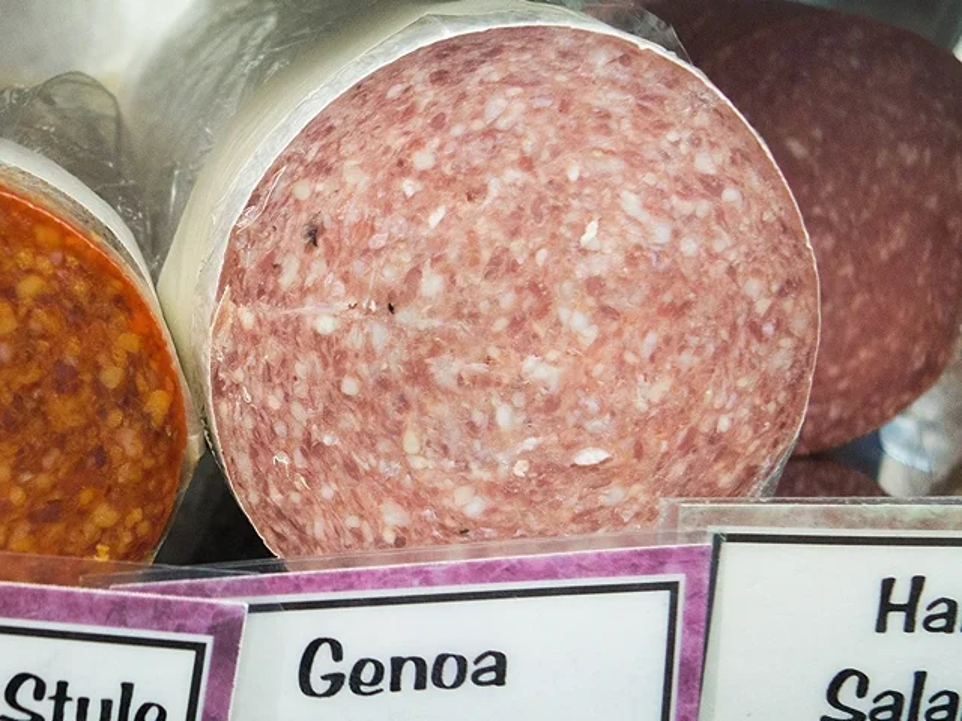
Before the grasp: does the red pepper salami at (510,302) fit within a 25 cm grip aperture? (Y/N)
Y.
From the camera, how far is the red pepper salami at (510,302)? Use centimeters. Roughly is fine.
23
